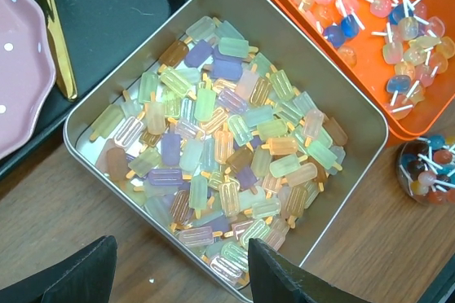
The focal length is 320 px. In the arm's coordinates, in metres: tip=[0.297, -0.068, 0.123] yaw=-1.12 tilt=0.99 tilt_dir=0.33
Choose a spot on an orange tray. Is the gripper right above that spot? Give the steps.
Orange tray: at (370, 75)
Spot straight below the gripper: (161, 241)
Offset right in the picture ≈ 0.209 m
Offset up in the picture ≈ 0.165 m
Picture right, in the arm's axes = (cos(yaw), sin(yaw)) = (cos(-1.12), sin(-1.12)) = (0.436, -0.900)
Picture up, in the arm's axes = (-sin(yaw), cos(yaw)) = (0.900, 0.436)
Move = offset right * picture right + offset up * picture up = 0.209 * (0.436, -0.900) + 0.165 * (0.900, 0.436) = (0.240, -0.116) m
Target = tip + move = (0.297, -0.068) + (0.240, -0.116) = (0.537, -0.184) m
Distance to move = sqrt(0.240^2 + (-0.116)^2) = 0.267 m
Lined up (within 0.02 m)? 0.267 >= 0.02, so no
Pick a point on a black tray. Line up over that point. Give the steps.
Black tray: at (106, 26)
Spot straight below the gripper: (161, 241)
Offset right in the picture ≈ -0.051 m
Offset up in the picture ≈ 0.178 m
Picture right, in the arm's axes = (cos(yaw), sin(yaw)) = (cos(-1.12), sin(-1.12)) = (0.436, -0.900)
Picture up, in the arm's axes = (-sin(yaw), cos(yaw)) = (0.900, 0.436)
Move = offset right * picture right + offset up * picture up = -0.051 * (0.436, -0.900) + 0.178 * (0.900, 0.436) = (0.138, 0.124) m
Target = tip + move = (0.297, -0.068) + (0.138, 0.124) = (0.435, 0.056) m
Distance to move = sqrt(0.138^2 + 0.124^2) = 0.186 m
Lined up before moving (within 0.02 m)? 0.186 >= 0.02, so no
